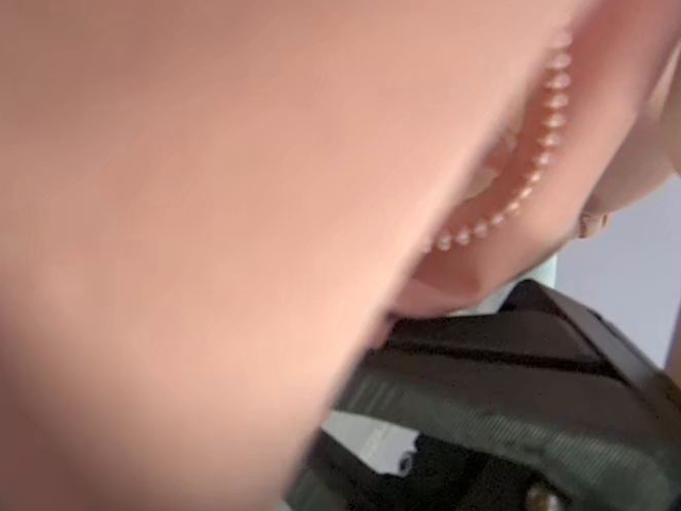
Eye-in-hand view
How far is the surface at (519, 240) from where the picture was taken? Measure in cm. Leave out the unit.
14.9
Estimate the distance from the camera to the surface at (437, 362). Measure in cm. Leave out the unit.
14.7
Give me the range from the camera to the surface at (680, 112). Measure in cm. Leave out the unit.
15.4
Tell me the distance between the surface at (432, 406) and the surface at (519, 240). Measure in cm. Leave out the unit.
3.5
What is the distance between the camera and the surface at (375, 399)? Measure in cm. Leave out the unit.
14.0
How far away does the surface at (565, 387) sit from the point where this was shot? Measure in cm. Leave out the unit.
14.9
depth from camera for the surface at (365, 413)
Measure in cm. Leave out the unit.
14.1
